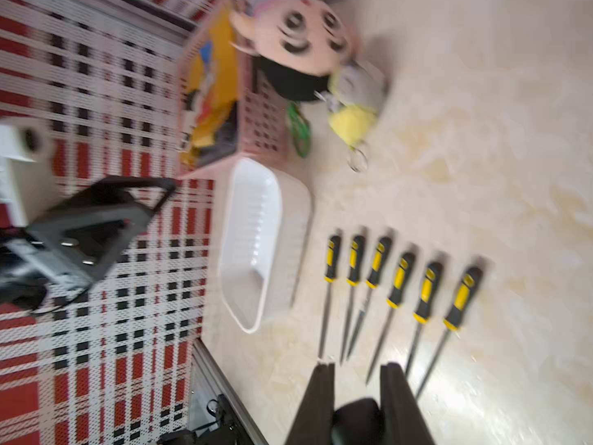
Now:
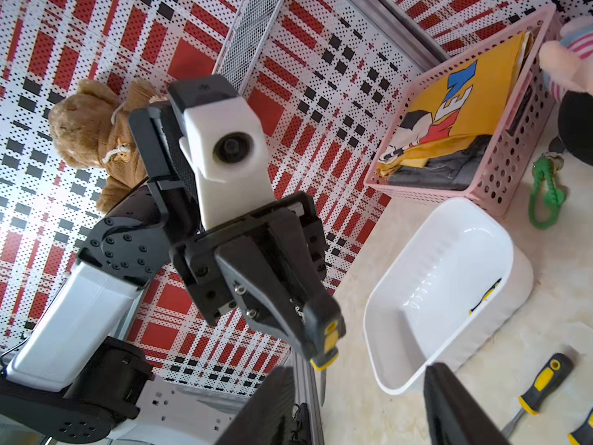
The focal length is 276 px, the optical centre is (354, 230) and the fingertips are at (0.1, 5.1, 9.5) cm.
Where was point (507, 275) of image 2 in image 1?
[281, 202]
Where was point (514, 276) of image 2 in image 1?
[289, 197]
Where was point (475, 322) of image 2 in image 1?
[280, 242]
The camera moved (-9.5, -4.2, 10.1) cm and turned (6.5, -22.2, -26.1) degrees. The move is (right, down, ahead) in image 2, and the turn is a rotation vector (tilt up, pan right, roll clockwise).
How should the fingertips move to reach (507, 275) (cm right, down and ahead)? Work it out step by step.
Same point in image 1: (281, 202)
Lens distortion: small
With the camera's turn undone = (281, 202) rotated by (-6.5, 22.2, 26.1) degrees = (399, 228)
Shift in x = 399 - 507 = -108 px
Pixels from centre = 399 - 354 = 45 px
Depth = (focal length * move right - pixels from centre * move ahead) / shift = (276 * (-9.5) - 45 * 10.1) / (-108) = (-2622 - 454.5) / (-108) = -3076.5 / (-108) = 28.5 cm
Right of the camera ~ 15.9 cm
Down from the camera ~ 4.4 cm
Offset = (right, down, depth) - fingertips = (15.9, 4.4, 28.5) - (0.1, 5.1, 9.5) = (15.8, -0.7, 19.0) cm
Between the fingers? no
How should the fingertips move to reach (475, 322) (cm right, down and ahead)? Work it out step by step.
Same point in image 1: (280, 242)
Lens distortion: small
With the camera's turn undone = (280, 242) rotated by (-6.5, 22.2, 26.1) degrees = (380, 263)
Shift in x = 380 - 475 = -95 px
Pixels from centre = 380 - 354 = 26 px
Depth = (focal length * move right - pixels from centre * move ahead) / shift = (276 * (-9.5) - 26 * 10.1) / (-95) = (-2622 - 262.6) / (-95) = -2884.6 / (-95) = 30.4 cm
Right of the camera ~ 13.3 cm
Down from the camera ~ 9.5 cm
Offset = (right, down, depth) - fingertips = (13.3, 9.5, 30.4) - (0.1, 5.1, 9.5) = (13.2, 4.4, 20.9) cm
Between the fingers? no
